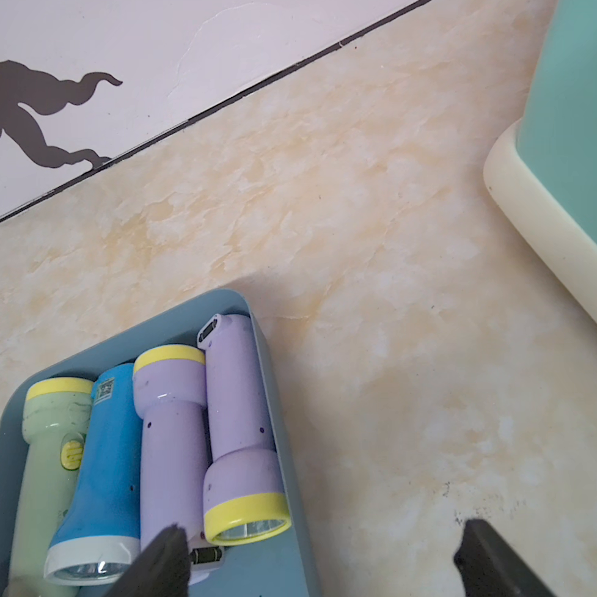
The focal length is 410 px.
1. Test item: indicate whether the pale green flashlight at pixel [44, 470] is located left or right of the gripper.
left
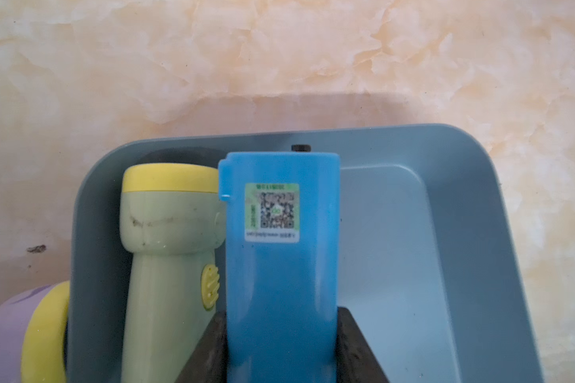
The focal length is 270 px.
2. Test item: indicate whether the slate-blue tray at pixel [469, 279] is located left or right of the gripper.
right
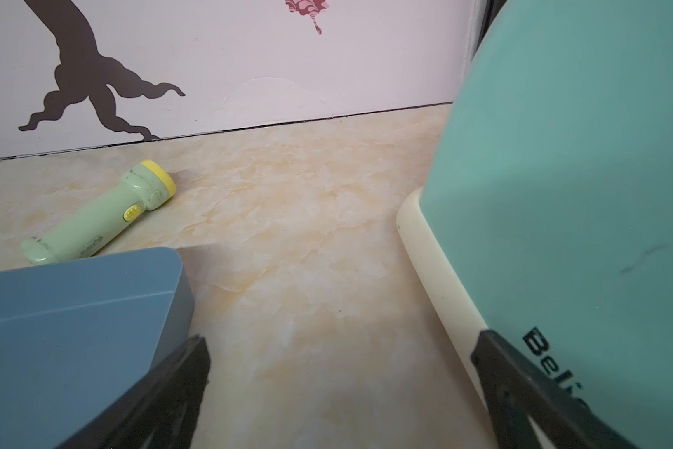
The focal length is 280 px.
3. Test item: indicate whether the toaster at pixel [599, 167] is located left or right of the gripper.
right
